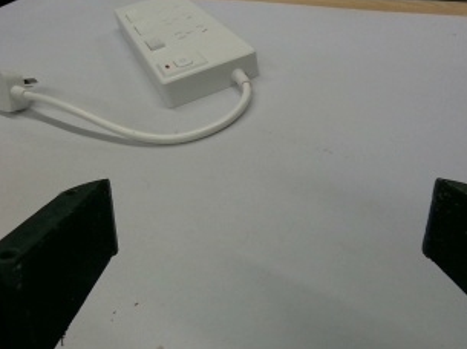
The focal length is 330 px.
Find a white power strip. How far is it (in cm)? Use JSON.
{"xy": [190, 51], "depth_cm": 29.4}
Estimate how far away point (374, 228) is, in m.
0.17
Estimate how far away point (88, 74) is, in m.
0.34
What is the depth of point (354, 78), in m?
0.28
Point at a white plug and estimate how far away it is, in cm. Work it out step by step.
Location: (3, 80)
Opposite edges: (9, 72), (9, 112)
Apparent size = 112 − 72 = 40 px
Actual size ≈ 3.5 cm
Depth = focal length × actual size / apparent size = 330 × 3.5 / 40 = 28.9 cm
